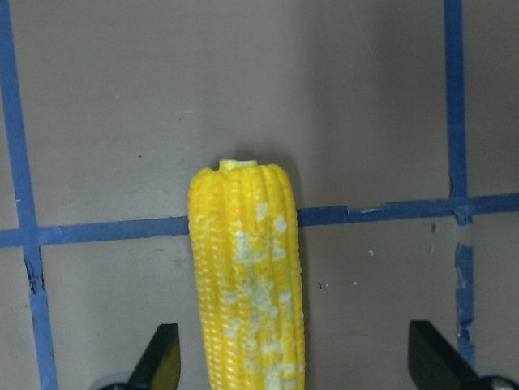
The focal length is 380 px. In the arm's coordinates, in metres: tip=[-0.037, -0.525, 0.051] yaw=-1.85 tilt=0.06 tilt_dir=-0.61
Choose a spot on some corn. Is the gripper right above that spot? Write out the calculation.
Corn: pixel (242, 207)
Spot straight below the gripper: (289, 323)
Gap right in the image ~ -0.019 m
Gap up in the image ~ 0.053 m
Image right, in the arm's axes = (cos(yaw), sin(yaw)) = (cos(-1.85), sin(-1.85)) = (-0.276, -0.961)
Image up, in the arm's axes = (-sin(yaw), cos(yaw)) = (0.961, -0.276)
Move = gap right * image right + gap up * image up = -0.019 * (-0.276, -0.961) + 0.053 * (0.961, -0.276) = (0.056, 0.004) m
Target = tip + move = (-0.037, -0.525) + (0.056, 0.004) = (0.019, -0.521) m
Length of the move = sqrt(0.056**2 + 0.004**2) = 0.056 m
Lined up (within 0.02 m)? 0.056 >= 0.02, so no
